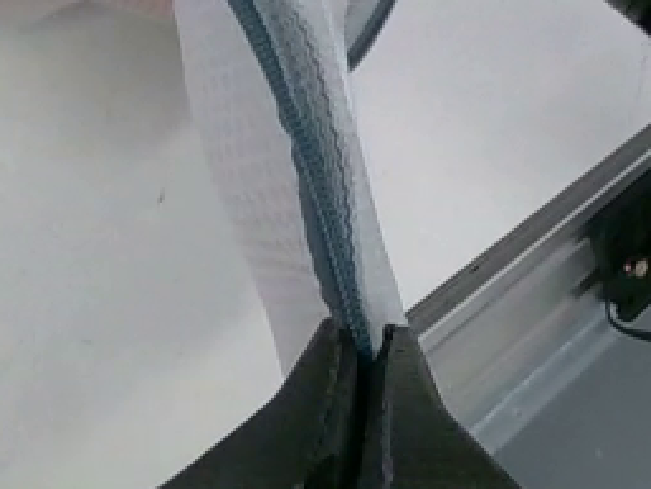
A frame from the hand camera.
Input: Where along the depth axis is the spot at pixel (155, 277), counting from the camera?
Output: 39 cm.
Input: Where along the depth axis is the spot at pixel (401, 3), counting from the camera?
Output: 43 cm.
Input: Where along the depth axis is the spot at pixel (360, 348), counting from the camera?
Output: 13 cm.
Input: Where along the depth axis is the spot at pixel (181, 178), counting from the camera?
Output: 38 cm.
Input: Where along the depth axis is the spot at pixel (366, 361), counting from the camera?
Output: 13 cm.
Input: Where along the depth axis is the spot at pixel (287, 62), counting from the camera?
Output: 14 cm.
